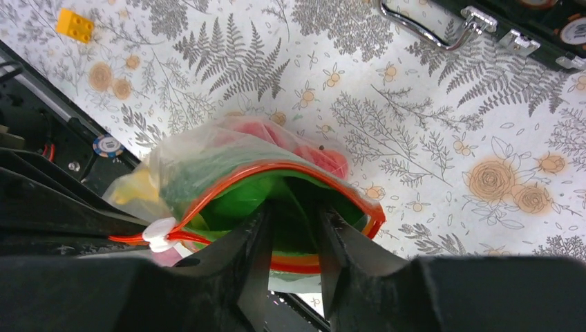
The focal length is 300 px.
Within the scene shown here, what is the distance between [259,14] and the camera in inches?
13.99

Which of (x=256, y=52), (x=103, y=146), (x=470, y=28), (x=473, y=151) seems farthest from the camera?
(x=103, y=146)

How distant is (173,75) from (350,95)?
0.23 metres

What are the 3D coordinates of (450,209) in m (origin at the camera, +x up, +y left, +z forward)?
(-0.042, -0.163, 0.313)

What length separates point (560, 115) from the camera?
0.29m

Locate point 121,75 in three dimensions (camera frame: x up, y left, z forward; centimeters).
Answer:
(12.7, 23.7, 40.3)

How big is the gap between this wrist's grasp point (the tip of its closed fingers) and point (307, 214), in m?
0.008

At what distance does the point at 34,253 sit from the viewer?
128 millimetres

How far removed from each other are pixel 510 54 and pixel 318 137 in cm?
21.0

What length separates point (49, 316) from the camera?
3.0cm

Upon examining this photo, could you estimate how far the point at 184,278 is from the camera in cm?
4.3

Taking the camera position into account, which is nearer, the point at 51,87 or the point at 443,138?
the point at 443,138

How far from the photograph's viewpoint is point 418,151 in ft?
1.05

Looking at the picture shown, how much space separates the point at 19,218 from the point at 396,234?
30.8 cm

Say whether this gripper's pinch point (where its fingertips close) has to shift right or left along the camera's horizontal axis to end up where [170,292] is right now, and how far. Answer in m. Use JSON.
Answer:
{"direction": "left", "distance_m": 0.016}

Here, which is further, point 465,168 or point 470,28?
point 465,168

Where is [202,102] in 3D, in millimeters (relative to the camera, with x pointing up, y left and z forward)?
(84, 117, 376)

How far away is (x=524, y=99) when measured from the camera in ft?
0.97

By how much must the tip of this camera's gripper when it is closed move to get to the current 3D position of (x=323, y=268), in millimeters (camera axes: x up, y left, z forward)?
(-19, -11, -37)

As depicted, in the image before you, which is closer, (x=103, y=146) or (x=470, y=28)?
(x=470, y=28)

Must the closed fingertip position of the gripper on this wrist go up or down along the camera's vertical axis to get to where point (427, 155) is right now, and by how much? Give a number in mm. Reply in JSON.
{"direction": "up", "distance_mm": 33}

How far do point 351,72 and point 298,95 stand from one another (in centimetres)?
6.5

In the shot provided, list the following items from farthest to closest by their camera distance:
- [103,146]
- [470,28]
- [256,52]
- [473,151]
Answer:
[103,146]
[256,52]
[473,151]
[470,28]

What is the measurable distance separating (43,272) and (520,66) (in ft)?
1.25

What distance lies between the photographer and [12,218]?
0.12m

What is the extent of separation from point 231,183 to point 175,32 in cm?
33.8

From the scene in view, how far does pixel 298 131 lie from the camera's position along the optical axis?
13.71 inches
